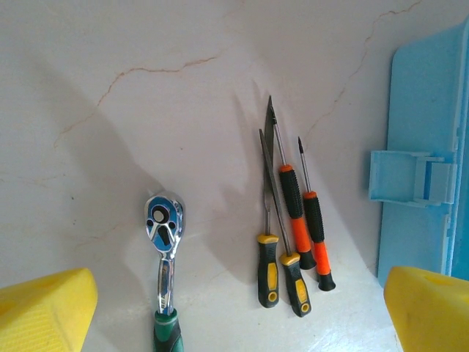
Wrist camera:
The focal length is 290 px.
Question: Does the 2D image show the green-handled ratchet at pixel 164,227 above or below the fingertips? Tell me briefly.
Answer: The green-handled ratchet at pixel 164,227 appears above the fingertips in the 2D image.

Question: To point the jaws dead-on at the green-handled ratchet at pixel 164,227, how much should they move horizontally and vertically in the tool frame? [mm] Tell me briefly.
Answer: The gripper should go 51 millimetres left and 47 millimetres down.

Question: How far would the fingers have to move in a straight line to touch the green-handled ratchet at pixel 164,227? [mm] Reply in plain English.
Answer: Distance from the fingertips to the green-handled ratchet at pixel 164,227: 117 millimetres.

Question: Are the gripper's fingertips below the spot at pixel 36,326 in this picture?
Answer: No.

